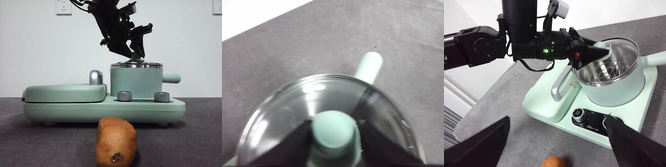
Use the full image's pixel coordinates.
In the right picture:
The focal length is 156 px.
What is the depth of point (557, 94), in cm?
42.7
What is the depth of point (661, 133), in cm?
34.1
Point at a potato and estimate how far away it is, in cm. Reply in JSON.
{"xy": [553, 162], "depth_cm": 36.9}
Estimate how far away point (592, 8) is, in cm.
74.5
